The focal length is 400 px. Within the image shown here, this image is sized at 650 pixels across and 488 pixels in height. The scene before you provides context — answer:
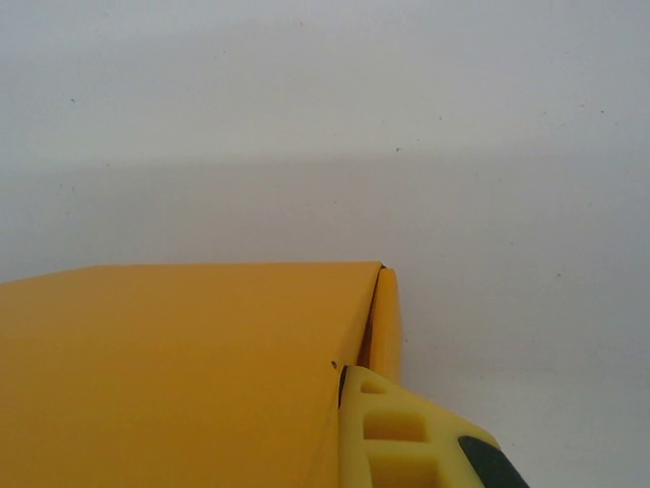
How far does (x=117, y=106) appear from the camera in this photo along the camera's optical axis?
262 millimetres

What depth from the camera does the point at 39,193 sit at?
25.2 cm

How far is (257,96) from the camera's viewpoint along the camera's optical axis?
0.781 ft

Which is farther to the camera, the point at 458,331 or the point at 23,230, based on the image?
the point at 23,230

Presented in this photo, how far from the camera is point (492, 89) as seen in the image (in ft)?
0.673

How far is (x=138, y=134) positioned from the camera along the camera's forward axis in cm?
24.9

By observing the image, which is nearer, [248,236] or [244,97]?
[248,236]

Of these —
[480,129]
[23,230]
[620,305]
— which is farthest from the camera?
[23,230]

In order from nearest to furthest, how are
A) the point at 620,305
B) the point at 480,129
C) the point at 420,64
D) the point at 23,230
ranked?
the point at 620,305 → the point at 480,129 → the point at 420,64 → the point at 23,230

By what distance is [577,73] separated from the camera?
0.648ft

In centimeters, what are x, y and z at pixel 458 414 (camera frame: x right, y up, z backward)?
(5.4, -7.0, -16.2)

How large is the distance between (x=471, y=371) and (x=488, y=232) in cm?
6.3

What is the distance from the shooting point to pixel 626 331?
15.8 cm

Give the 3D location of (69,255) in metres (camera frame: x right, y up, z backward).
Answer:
(-0.152, -0.007, -0.231)

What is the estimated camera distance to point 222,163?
228 millimetres

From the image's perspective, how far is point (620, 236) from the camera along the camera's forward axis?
0.170 metres

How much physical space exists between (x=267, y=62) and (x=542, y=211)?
179 mm

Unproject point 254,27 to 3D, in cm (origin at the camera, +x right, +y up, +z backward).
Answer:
(-4.7, 14.0, -25.6)

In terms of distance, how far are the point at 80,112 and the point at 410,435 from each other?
0.966 feet

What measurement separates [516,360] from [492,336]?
0.043ft

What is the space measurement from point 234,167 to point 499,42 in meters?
0.161

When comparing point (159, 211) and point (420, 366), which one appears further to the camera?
point (159, 211)

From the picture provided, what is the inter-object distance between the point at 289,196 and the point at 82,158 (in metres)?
0.148
